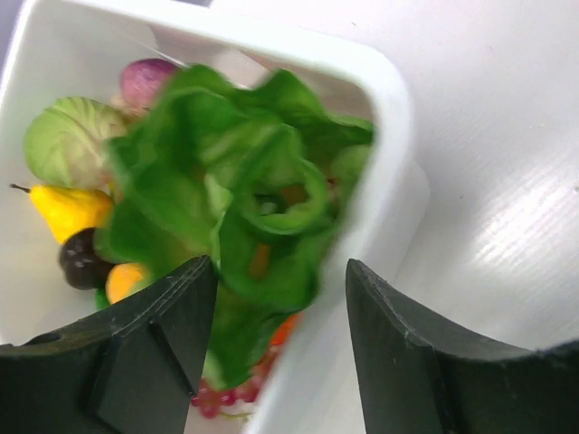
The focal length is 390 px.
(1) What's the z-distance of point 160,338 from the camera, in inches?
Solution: 3.5 inches.
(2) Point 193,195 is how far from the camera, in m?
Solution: 0.167 meters.
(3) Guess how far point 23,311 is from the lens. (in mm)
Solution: 397 millimeters.
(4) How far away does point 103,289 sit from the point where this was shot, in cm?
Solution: 42.1 centimeters.
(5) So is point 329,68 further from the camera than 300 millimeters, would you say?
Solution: Nope.
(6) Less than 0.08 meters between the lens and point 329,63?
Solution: Nope.
